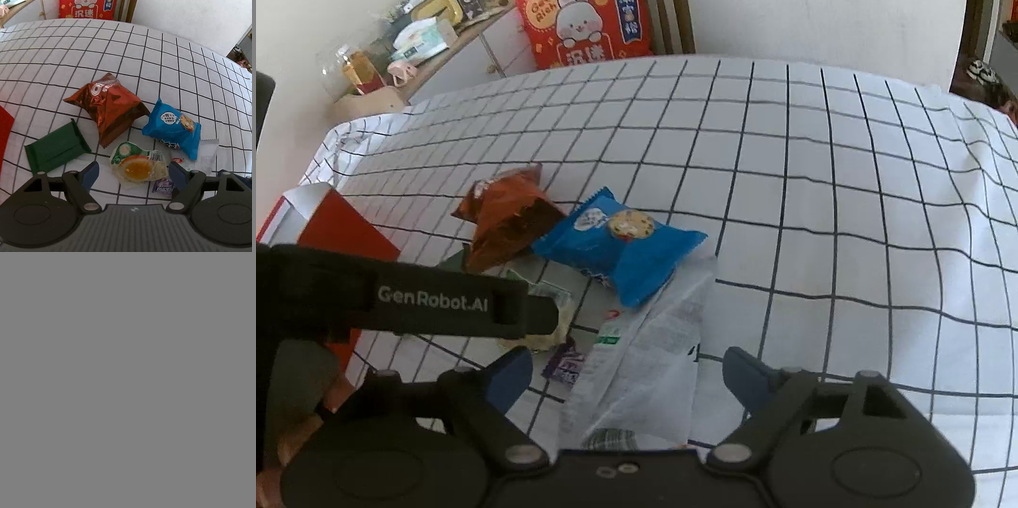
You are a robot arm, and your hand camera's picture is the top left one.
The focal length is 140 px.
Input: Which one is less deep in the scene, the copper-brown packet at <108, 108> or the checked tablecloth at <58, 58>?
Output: the copper-brown packet
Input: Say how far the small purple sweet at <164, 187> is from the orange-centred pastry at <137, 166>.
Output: 0.051m
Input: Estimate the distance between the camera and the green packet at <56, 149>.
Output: 0.173m
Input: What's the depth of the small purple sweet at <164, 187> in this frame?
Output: 0.171m
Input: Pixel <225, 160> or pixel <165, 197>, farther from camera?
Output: pixel <225, 160>
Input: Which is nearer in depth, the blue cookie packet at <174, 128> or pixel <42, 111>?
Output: the blue cookie packet at <174, 128>
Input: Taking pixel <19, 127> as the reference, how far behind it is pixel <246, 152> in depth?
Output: 0.030m
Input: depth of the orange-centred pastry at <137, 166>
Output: 0.157m
